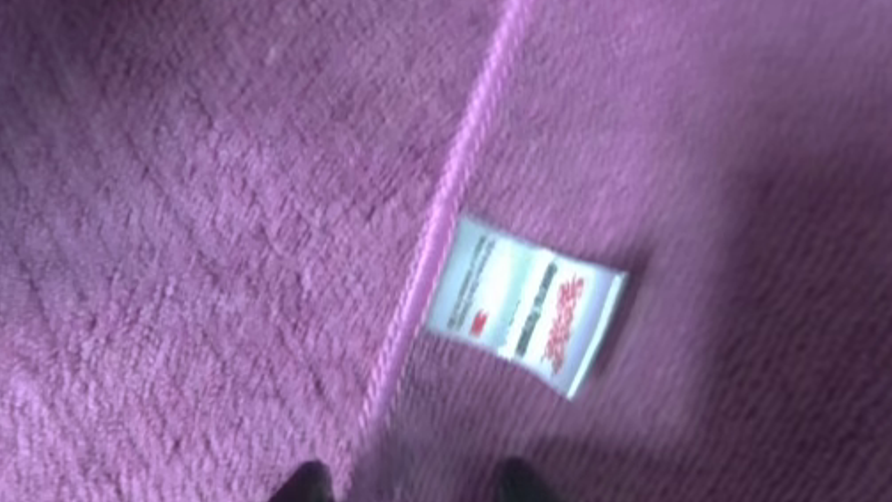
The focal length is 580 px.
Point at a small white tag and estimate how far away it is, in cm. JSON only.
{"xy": [524, 304], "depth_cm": 10.9}
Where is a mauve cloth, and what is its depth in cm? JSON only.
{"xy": [169, 162], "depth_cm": 11.0}
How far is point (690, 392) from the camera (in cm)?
11.2
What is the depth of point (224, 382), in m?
0.112
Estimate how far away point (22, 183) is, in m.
0.110
